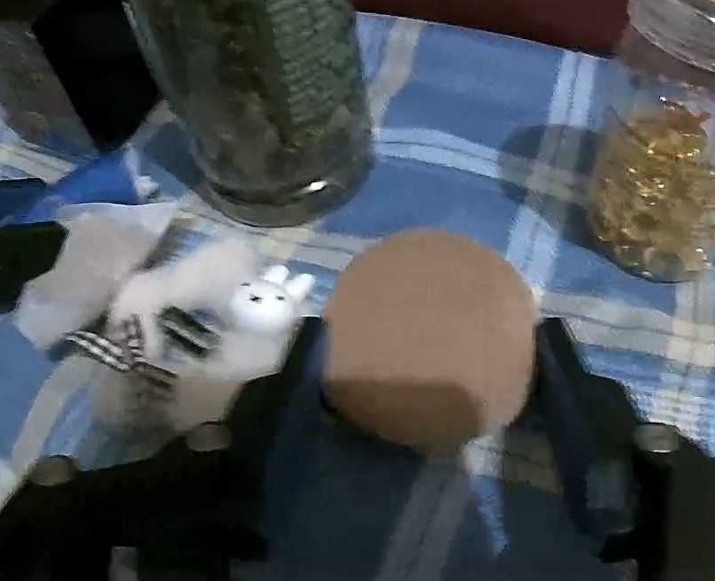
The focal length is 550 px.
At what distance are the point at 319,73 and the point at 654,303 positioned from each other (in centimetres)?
10.2

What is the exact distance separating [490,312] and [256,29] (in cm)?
8.0

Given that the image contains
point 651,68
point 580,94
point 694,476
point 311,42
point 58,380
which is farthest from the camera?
point 580,94

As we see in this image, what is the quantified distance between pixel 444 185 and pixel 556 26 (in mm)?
82

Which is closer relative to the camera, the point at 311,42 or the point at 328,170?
the point at 311,42

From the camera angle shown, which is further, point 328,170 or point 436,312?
point 328,170

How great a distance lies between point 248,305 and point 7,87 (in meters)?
0.157

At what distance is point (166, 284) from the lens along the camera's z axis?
141 millimetres

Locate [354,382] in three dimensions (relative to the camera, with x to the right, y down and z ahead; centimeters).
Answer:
(-0.1, 1.9, 11.3)

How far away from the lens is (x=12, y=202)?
164mm

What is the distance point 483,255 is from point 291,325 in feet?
0.151

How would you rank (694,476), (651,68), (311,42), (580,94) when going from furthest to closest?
1. (580,94)
2. (311,42)
3. (651,68)
4. (694,476)

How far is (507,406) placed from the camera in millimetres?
106

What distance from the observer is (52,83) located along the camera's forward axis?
163 millimetres

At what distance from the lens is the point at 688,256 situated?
0.121 metres

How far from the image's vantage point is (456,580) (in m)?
0.100

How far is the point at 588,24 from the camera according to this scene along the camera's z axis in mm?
167

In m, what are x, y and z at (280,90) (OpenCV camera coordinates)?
(-0.019, -0.047, 0.124)

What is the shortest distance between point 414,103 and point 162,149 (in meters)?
0.095

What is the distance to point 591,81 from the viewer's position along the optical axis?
0.554 ft

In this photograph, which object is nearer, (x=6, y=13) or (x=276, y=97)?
(x=276, y=97)

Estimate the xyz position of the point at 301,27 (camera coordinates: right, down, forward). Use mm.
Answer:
(-14, -59, 114)

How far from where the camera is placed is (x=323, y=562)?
107 mm
